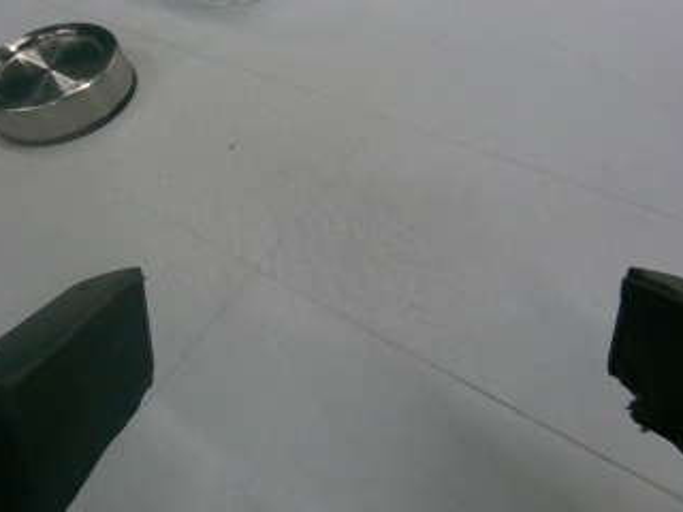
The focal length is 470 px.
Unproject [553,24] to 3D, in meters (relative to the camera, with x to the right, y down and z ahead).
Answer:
(0.109, -0.119, 0.237)

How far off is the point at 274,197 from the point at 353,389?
3.34 inches

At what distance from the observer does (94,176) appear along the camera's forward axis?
0.204 metres

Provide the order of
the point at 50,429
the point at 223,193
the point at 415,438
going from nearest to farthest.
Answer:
1. the point at 50,429
2. the point at 415,438
3. the point at 223,193

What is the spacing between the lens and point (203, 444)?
0.450ft

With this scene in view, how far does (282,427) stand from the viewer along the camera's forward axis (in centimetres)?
13.8

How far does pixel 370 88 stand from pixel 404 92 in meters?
0.016

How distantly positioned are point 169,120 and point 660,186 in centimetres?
21.2

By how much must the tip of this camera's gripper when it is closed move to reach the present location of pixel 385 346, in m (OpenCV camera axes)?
(0.006, 0.023, 0.037)

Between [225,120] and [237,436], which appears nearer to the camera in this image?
[237,436]

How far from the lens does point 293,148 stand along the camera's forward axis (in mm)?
203

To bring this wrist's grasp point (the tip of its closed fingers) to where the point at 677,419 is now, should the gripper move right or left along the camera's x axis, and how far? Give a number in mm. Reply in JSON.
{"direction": "right", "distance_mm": 48}

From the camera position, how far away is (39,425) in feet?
0.190

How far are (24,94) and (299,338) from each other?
0.585ft

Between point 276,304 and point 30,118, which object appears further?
point 30,118

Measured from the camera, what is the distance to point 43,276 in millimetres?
176

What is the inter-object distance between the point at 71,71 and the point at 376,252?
6.87 inches

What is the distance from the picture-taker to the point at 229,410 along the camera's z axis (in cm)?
14.2

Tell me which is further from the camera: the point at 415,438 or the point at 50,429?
the point at 415,438

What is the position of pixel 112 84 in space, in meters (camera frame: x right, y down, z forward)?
(-0.110, -0.083, 0.220)

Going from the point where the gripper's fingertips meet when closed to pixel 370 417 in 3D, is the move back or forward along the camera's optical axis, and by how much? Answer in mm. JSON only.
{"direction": "forward", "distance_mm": 26}

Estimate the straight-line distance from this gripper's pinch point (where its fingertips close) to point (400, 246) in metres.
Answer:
0.060

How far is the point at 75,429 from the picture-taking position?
6.4cm

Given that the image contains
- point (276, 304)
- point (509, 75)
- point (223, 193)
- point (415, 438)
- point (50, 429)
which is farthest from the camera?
point (509, 75)

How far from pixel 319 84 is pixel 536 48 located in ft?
0.356

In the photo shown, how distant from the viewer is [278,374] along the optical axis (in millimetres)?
147

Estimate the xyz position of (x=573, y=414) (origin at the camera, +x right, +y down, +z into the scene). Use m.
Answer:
(0.067, 0.046, 0.134)
